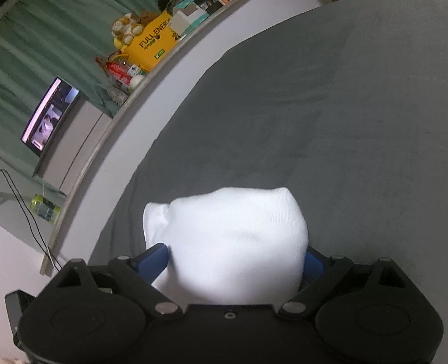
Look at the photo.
(1) The spot at pixel [98, 55] — depth?
Solution: Approximately 102.7 cm
(2) The sheet seen at [344, 123] — depth?
Solution: Approximately 17.7 cm
(3) The yellow box seen at [153, 47] — depth?
Solution: Approximately 97.0 cm
(4) The can seen at [45, 209] — depth?
Solution: Approximately 53.8 cm
(5) The spot at pixel [213, 24] — depth?
Solution: Approximately 74.1 cm
(6) The spot at pixel [291, 180] — depth?
Solution: Approximately 18.8 cm
(7) The spot at pixel [139, 284] is how far from the camera?
Solution: Approximately 6.8 cm
(8) the camera and the spot at pixel [109, 150] less than 40 cm apart? Write 1 for yes and 0 for no.
Solution: 0
